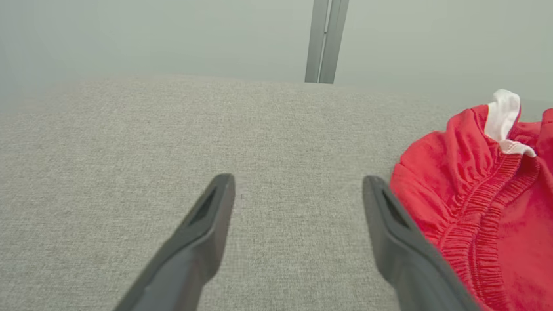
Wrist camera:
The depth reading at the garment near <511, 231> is two hundred twenty-four millimetres.
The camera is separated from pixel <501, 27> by seven hundred thirty-four millimetres.
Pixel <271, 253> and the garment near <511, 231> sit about one hundred seventy-seven millimetres from each other.
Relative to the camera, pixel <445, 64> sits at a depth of seven hundred eighty-one millimetres.
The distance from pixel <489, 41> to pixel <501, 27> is thirty-eight millimetres.
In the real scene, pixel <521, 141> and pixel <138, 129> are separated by three hundred sixty-four millimetres, point to point.
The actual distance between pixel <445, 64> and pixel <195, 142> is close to seven hundred sixteen millimetres.
